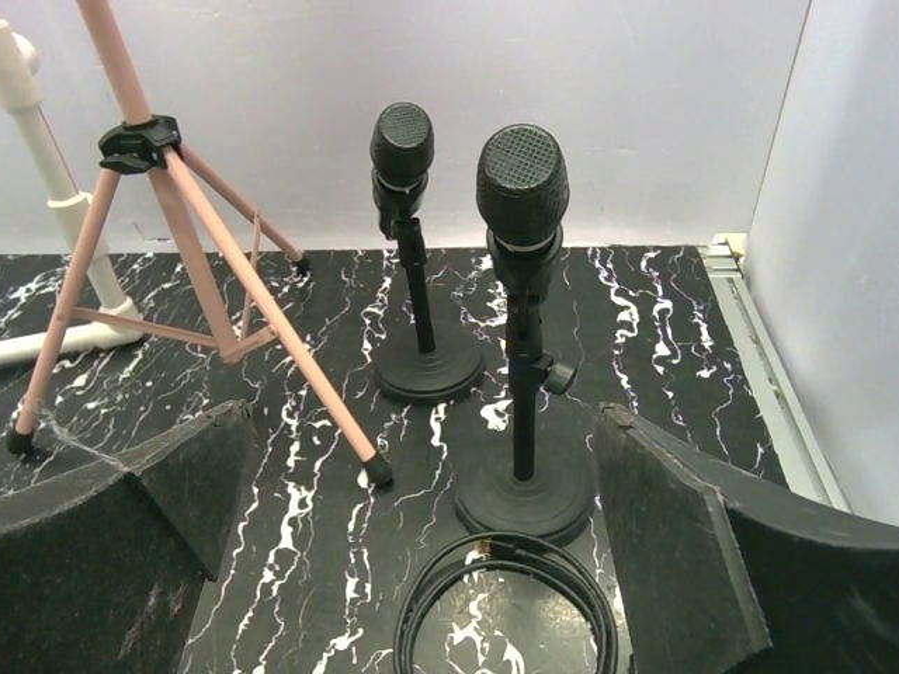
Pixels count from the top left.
How far ahead of the fingertips, along the approach axis, is the mic stand at (520, 497)?
Answer:
12.6 cm
If we only count the gripper's forward direction, how far is the black microphone at (520, 167) from the fingertips?
Answer:
14.5 cm
What's the left-right separation from the fingertips to the mic stand at (520, 497)?
Answer:
6.4 cm right
What's the horizontal offset of the black microphone at (520, 167) from the tool tip in this view?
Answer:
4.1 cm right
